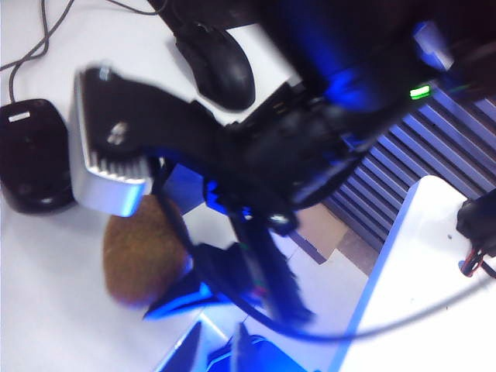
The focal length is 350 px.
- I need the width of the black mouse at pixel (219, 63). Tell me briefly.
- Approximately 5.8 cm.
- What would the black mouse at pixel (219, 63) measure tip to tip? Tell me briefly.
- 10.9 cm.
